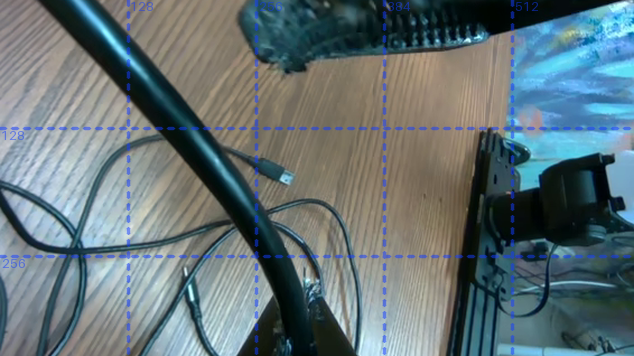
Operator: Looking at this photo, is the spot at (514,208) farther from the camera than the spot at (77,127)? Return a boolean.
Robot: true
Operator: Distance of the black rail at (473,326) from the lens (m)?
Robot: 0.43 m
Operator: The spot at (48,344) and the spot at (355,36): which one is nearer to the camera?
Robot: the spot at (355,36)
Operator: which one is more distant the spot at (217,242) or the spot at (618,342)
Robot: the spot at (618,342)
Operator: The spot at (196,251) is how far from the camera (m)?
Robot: 0.30 m
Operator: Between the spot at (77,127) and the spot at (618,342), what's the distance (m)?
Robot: 2.47 m
